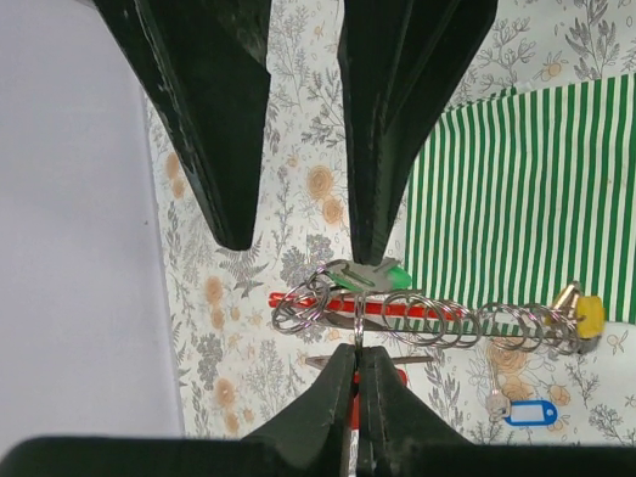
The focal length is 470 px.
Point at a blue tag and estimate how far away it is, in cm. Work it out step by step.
Position in the image: (527, 413)
Edges: (511, 413), (557, 413)
Apparent size = 557 - 511 = 46 px
Actual size ~ 4.0 cm
Distance = focal length * actual size / apparent size = 470 * 4.0 / 46 = 40.9 cm
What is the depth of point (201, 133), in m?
0.11
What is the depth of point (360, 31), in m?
0.09
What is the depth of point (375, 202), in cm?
11.1
